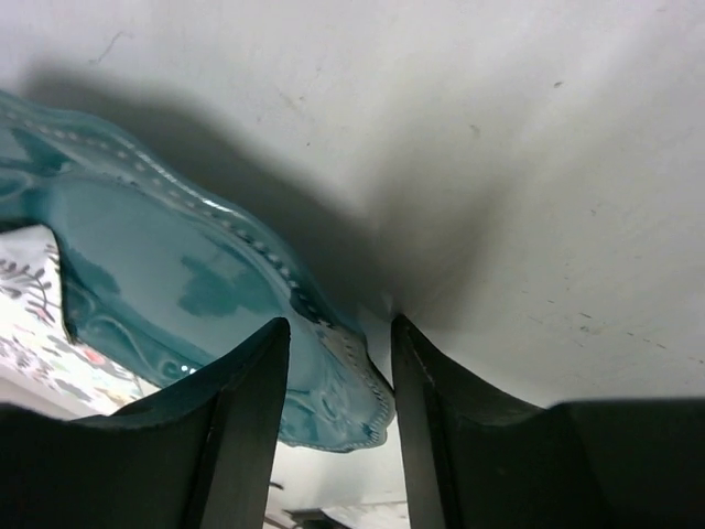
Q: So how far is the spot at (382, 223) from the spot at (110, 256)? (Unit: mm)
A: Approximately 119 millimetres.
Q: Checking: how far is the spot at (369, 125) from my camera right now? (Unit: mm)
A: Approximately 95 millimetres.
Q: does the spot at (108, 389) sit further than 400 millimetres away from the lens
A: Yes.
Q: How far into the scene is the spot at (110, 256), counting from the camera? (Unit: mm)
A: Approximately 172 millimetres.
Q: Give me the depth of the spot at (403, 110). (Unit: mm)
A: Approximately 89 millimetres.
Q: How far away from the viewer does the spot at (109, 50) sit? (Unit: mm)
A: Approximately 106 millimetres.
